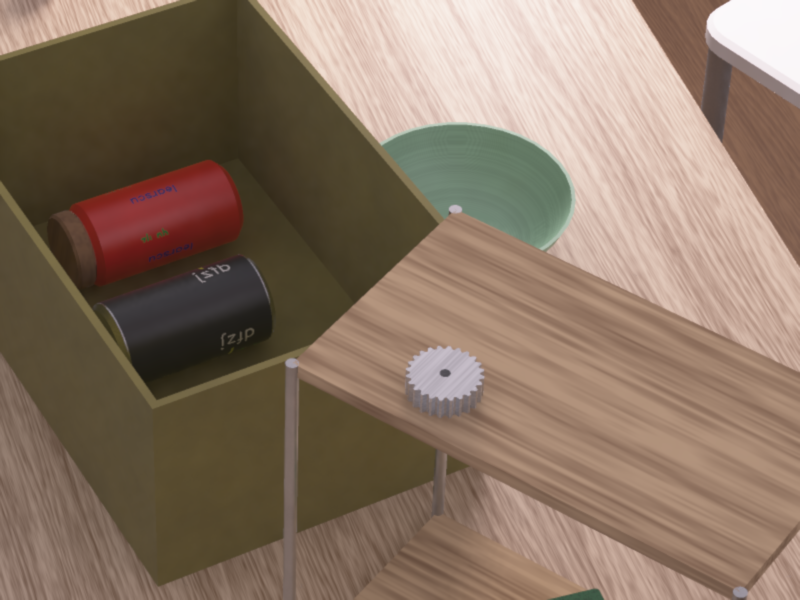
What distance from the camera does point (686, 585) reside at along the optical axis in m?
2.119

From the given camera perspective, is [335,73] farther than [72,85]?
Yes

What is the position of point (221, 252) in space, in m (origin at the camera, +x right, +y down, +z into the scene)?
(-0.136, -0.036, 2.350)

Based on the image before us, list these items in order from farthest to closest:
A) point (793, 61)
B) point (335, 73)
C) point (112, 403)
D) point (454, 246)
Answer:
point (793, 61), point (335, 73), point (112, 403), point (454, 246)

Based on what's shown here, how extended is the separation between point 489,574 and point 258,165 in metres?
0.446

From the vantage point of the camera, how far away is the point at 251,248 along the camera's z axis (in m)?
2.355

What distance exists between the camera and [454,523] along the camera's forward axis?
84.30 inches

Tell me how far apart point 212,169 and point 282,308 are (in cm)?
11.7

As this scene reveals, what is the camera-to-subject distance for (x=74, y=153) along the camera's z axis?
234.0 centimetres

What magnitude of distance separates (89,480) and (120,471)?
0.260ft

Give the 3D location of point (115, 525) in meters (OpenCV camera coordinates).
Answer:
(-0.197, 0.156, 2.143)

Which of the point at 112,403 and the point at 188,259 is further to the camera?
the point at 188,259

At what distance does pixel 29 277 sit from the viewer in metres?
2.139

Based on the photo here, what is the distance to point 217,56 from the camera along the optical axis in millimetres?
2353

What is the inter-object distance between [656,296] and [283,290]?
0.281m

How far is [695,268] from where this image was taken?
2.359 meters

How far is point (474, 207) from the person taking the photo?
2.396 metres
